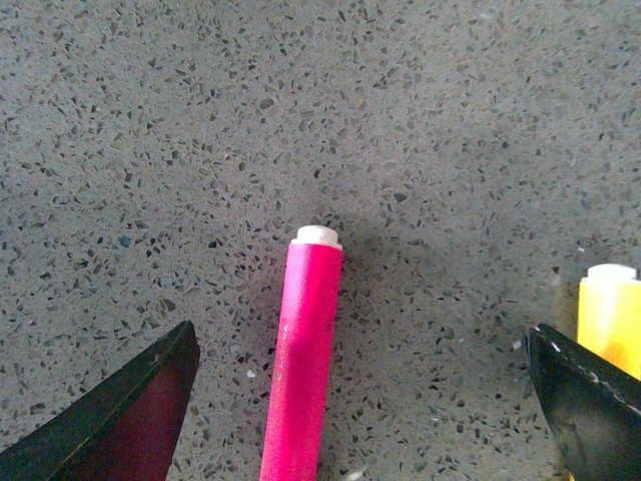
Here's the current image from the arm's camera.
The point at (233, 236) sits 122 millimetres from the camera.
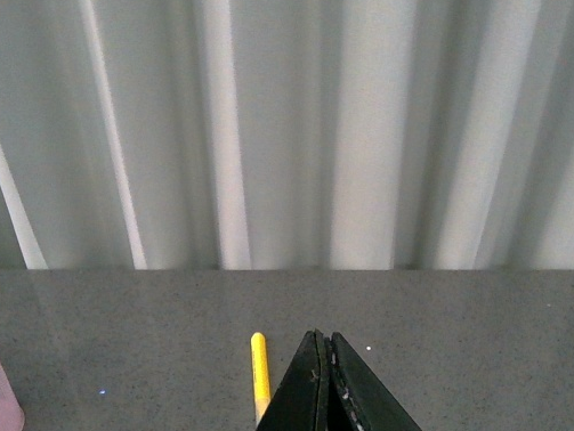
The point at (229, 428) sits 413 millimetres from the camera.
